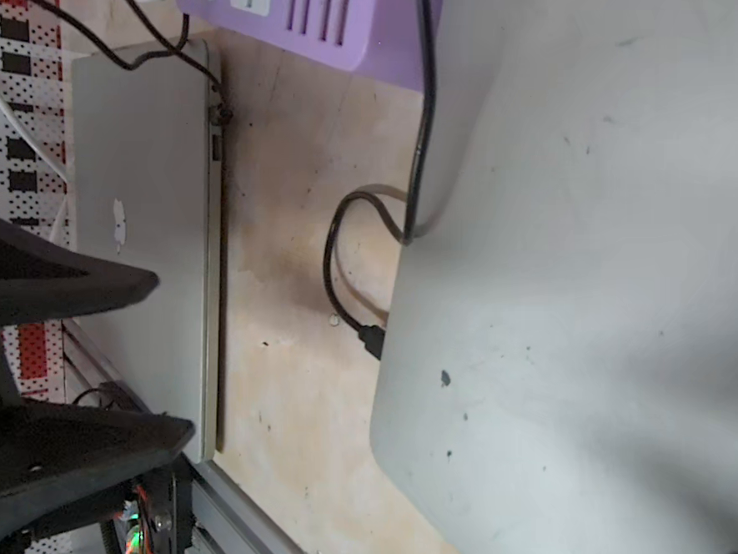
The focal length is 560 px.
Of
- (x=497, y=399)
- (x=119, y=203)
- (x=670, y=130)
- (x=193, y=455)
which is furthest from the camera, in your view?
(x=119, y=203)

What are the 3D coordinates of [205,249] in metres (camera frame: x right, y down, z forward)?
(-0.079, -0.013, 0.327)

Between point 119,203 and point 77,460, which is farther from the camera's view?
point 119,203

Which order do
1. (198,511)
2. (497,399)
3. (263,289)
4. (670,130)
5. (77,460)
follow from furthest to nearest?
1. (198,511)
2. (263,289)
3. (77,460)
4. (497,399)
5. (670,130)

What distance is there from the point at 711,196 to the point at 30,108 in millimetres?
754

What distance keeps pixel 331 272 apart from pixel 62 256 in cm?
8.5

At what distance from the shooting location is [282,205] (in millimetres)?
276

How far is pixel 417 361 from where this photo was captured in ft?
0.567

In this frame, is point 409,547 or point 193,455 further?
point 193,455

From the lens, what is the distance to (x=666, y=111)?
98 millimetres

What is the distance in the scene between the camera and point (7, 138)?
707mm

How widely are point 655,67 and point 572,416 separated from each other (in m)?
0.072

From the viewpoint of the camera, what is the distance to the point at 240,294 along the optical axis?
320mm

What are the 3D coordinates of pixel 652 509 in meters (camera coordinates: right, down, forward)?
(0.058, 0.045, 0.104)

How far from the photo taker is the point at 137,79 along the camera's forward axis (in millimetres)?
404

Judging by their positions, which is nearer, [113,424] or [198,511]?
[113,424]

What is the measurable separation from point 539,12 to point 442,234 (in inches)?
2.36

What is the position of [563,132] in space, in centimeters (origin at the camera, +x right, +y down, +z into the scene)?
(4.4, -3.1, 12.0)

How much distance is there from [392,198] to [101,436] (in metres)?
0.114

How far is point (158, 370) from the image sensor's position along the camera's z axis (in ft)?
1.326

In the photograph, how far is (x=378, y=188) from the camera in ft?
0.685

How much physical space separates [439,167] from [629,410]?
0.271ft

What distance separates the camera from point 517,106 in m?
0.132
